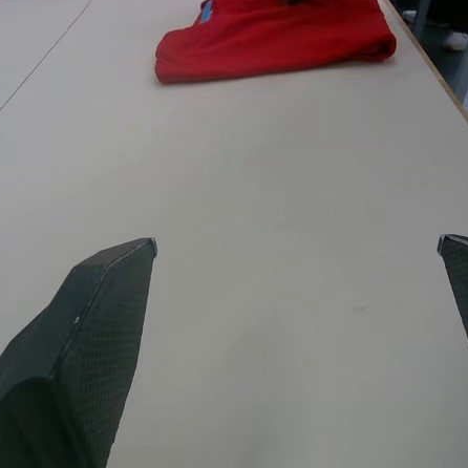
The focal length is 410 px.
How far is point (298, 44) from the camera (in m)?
0.413
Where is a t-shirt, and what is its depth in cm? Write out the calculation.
Location: (273, 27)
Opposite edges: (179, 29), (379, 6)
Apparent size = √((379 − 179)² + (29 − 6)²) = 201 px
Real size ≈ 21.7 cm
Distance = focal length × real size / apparent size = 410 × 21.7 / 201 = 44.3 cm
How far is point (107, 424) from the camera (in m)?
0.069
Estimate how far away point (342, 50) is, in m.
0.402
